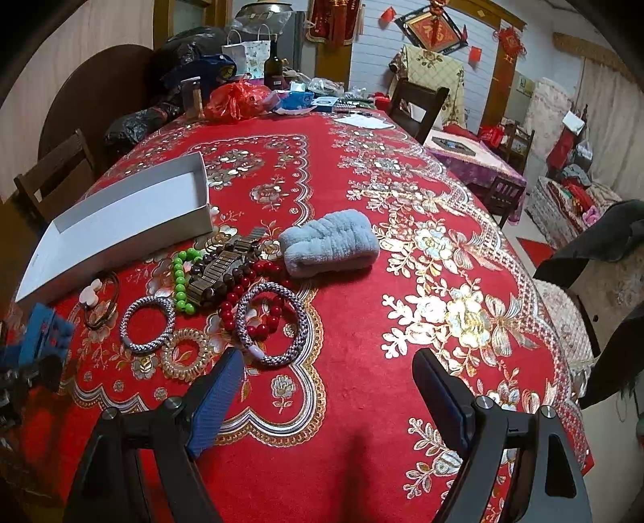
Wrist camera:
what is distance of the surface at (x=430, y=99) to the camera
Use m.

0.560

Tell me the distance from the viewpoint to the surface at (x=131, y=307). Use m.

0.178

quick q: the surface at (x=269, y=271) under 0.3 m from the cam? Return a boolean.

true

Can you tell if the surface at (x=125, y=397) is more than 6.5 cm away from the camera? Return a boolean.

true

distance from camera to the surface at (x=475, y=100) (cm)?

198.0

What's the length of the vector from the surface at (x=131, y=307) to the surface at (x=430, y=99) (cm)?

87.9

